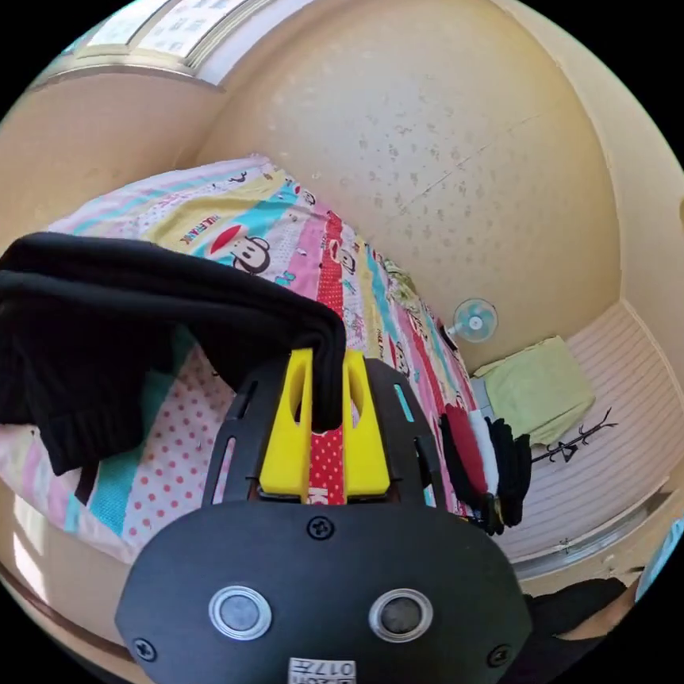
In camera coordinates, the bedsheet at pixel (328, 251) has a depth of 98.3 cm.
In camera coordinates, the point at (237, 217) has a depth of 62.1 cm.
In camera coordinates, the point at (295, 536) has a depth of 4.2 cm.
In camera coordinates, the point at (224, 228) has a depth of 54.9 cm.
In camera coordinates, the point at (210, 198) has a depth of 54.6 cm.
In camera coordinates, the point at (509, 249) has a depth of 148.3 cm.
